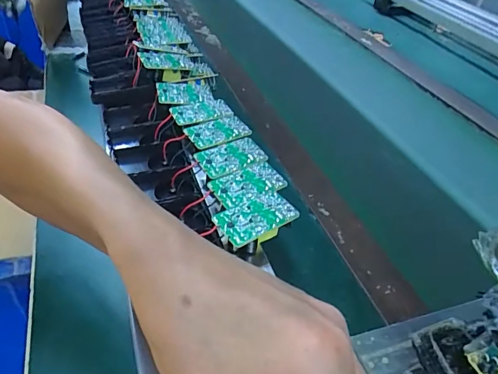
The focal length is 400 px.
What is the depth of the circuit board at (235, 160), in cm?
38.0
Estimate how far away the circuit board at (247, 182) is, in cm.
35.3
